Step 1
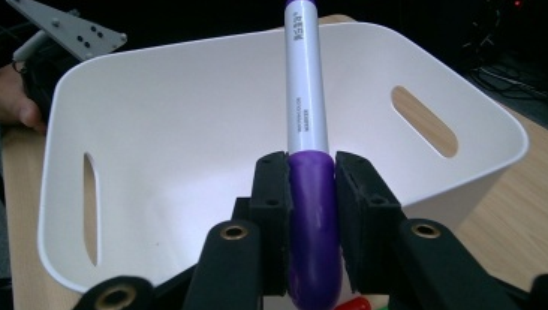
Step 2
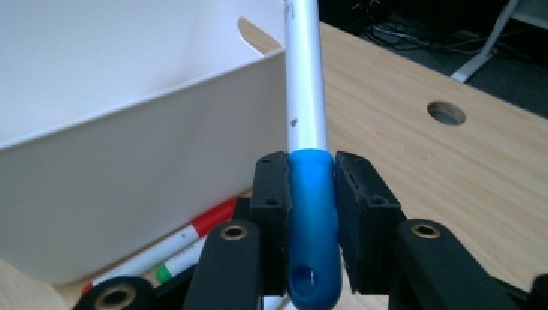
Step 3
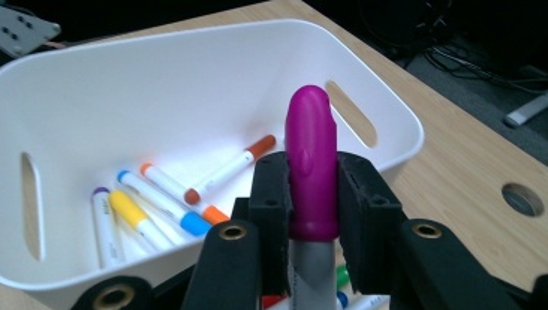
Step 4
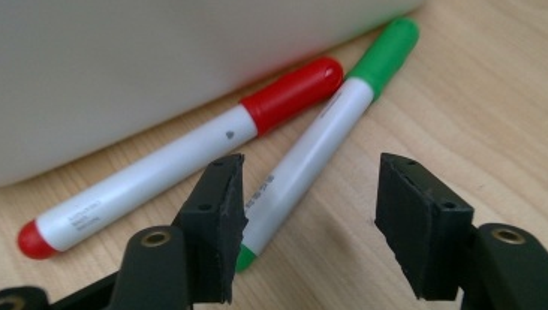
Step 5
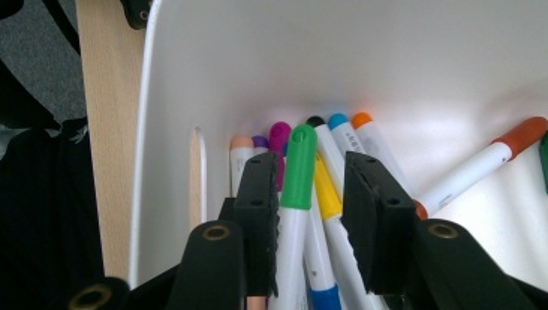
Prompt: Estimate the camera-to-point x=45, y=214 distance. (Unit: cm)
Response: 28.0 cm

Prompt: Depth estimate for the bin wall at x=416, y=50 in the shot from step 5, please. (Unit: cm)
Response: 15.8 cm

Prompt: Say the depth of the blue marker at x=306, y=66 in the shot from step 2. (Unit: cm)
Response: 12.7 cm

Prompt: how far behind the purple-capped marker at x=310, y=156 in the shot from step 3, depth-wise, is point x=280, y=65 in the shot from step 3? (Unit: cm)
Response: 23.6 cm

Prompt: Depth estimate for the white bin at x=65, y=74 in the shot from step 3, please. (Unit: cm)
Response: 24.5 cm

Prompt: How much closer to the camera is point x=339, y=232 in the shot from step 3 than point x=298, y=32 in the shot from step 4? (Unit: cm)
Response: 2.9 cm

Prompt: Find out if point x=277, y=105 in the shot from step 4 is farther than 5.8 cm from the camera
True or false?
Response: True

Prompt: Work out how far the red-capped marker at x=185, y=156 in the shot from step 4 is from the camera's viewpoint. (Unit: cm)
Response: 12.3 cm

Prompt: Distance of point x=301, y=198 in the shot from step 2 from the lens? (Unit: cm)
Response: 9.3 cm

